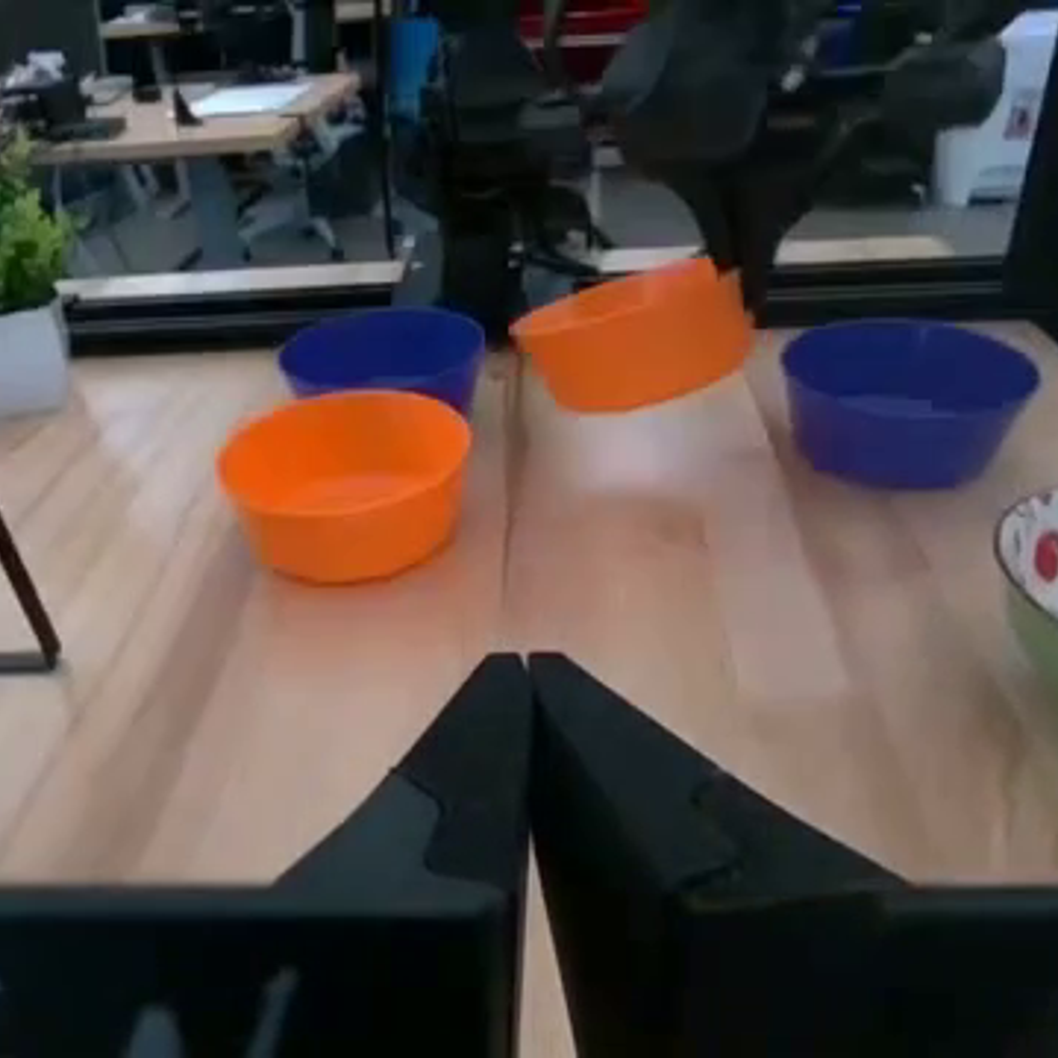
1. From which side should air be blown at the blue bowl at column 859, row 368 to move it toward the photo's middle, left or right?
right
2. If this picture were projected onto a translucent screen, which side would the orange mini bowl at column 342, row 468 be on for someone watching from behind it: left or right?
right
